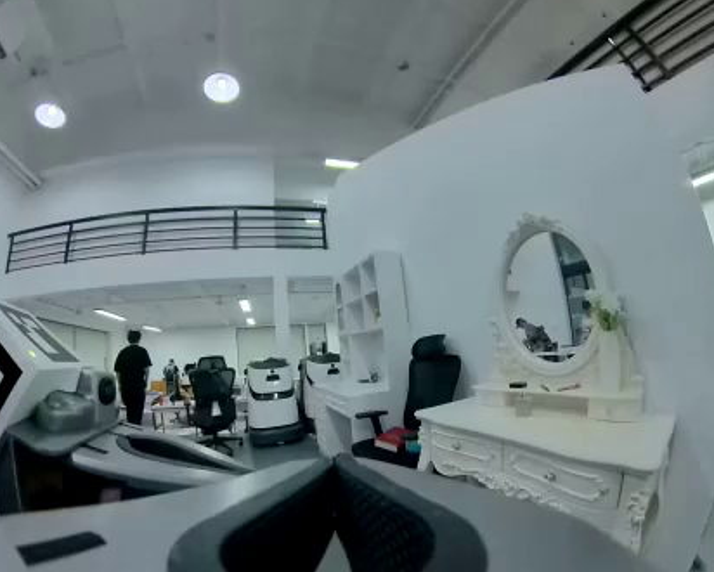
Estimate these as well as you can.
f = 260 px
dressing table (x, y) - (x=548, y=442)
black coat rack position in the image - No black coat rack in this image.
